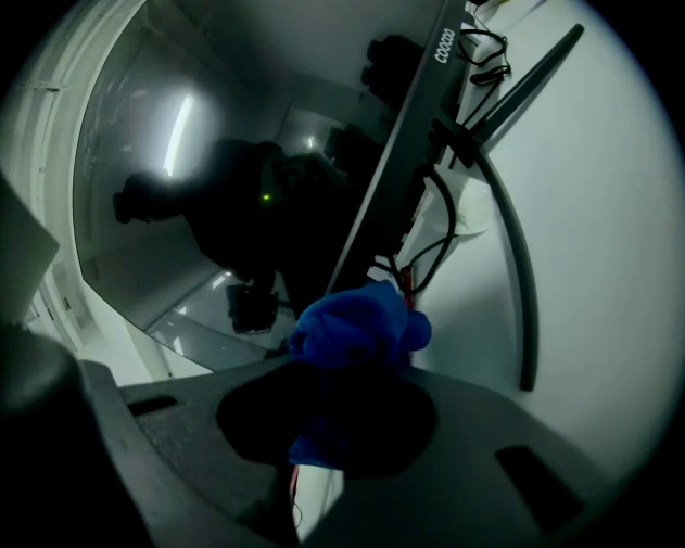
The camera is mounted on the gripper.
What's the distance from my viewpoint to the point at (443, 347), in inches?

5.4 in

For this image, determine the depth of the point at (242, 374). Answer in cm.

6.5 cm

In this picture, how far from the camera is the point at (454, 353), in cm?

12.2 cm

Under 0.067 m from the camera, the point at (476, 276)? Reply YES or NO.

NO

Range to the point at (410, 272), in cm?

22.1 cm

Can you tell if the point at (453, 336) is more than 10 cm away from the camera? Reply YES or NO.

YES

